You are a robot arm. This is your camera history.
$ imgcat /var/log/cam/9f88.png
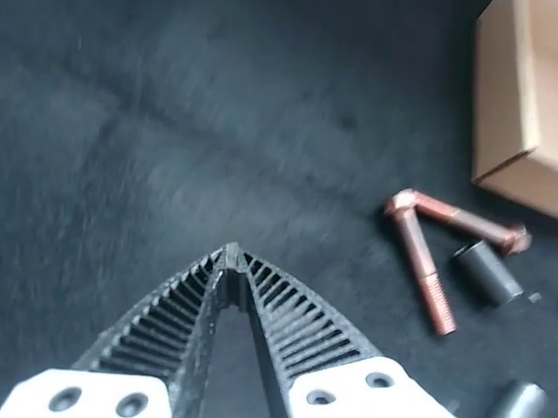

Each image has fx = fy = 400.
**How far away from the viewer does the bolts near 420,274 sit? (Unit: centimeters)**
19.9

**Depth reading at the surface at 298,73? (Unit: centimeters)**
23.9

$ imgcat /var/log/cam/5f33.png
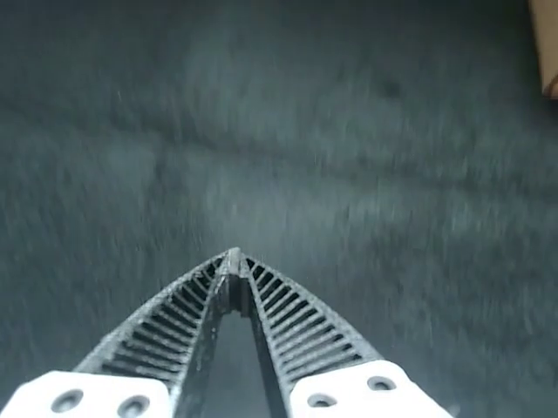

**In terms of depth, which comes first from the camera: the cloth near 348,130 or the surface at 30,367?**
surface at 30,367

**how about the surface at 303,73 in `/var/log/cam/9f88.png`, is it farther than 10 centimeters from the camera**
Yes

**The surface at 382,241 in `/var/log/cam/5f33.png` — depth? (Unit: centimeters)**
18.0

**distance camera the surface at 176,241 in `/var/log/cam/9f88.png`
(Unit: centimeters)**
17.5

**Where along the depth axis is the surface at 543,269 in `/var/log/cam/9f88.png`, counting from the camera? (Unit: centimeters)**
23.3

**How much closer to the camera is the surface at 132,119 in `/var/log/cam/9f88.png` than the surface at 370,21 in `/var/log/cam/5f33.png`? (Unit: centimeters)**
4.7

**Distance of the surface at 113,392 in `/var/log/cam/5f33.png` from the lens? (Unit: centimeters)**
6.9

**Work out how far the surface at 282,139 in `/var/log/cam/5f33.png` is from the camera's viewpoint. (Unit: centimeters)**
20.1

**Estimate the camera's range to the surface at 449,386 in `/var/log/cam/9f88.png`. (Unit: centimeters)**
18.6

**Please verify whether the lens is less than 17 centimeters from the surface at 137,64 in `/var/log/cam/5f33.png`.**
No

